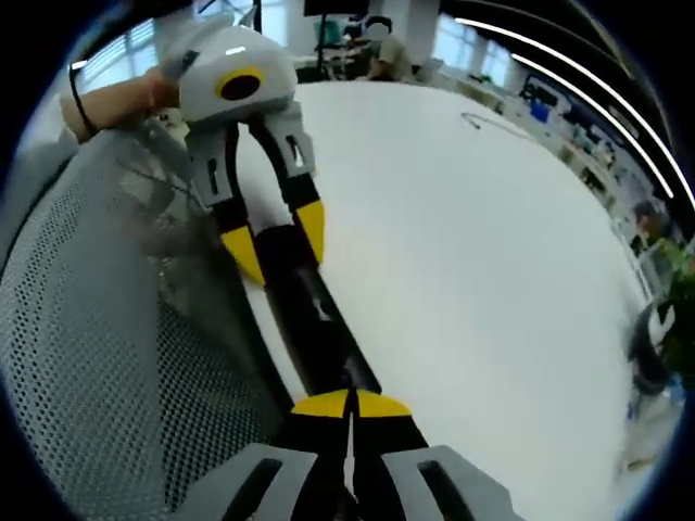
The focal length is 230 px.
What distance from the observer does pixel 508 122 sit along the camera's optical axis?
654mm

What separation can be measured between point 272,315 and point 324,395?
0.078m

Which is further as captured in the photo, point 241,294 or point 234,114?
point 241,294

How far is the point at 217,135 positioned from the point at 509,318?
0.278 m

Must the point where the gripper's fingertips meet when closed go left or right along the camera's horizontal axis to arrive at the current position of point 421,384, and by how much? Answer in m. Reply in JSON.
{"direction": "right", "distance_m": 0.039}

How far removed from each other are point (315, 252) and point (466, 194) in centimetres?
21.8

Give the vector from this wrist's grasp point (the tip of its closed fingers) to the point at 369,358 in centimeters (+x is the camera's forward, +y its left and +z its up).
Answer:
(2.1, -0.3, 0.1)

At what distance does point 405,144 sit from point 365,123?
10.1cm

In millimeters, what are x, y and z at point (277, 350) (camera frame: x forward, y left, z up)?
(145, 48, -48)

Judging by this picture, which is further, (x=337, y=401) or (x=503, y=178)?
(x=503, y=178)

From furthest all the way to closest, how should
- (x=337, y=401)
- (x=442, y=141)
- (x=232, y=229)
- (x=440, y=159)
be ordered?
1. (x=442, y=141)
2. (x=440, y=159)
3. (x=232, y=229)
4. (x=337, y=401)

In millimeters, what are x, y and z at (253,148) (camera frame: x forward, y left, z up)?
(283, 143, 196)

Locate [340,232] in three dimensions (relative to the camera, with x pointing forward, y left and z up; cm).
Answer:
(20.3, 0.8, 4.1)

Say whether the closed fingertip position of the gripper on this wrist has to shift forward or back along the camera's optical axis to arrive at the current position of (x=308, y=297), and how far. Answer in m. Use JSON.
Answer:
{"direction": "forward", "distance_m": 0.021}

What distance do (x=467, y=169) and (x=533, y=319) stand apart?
246mm

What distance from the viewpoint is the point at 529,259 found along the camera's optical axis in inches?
8.31

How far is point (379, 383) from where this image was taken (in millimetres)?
130

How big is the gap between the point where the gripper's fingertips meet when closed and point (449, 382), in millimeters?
65

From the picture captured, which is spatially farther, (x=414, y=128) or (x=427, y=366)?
(x=414, y=128)

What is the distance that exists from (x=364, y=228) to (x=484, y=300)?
128mm

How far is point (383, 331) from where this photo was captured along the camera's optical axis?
0.159 m

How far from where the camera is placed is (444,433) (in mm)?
122

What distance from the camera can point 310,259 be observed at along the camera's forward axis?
0.168 metres

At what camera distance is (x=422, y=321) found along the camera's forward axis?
165mm

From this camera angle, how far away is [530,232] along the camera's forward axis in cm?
23.8

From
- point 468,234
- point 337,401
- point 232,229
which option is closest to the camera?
point 337,401

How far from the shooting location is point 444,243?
0.681ft
